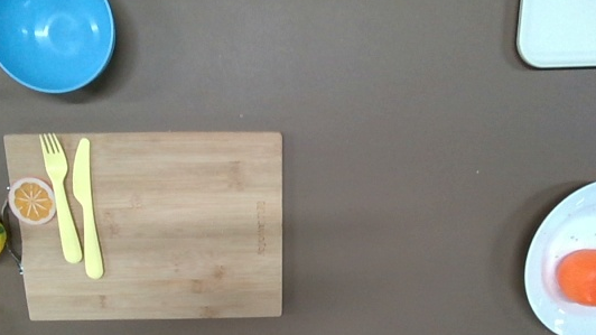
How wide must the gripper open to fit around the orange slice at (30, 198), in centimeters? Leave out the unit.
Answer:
5.6
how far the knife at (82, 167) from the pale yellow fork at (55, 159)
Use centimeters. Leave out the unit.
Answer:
3.1
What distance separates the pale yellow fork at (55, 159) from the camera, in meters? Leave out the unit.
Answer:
0.510
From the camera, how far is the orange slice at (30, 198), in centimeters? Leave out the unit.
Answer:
52.2
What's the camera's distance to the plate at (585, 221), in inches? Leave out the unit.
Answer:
22.3
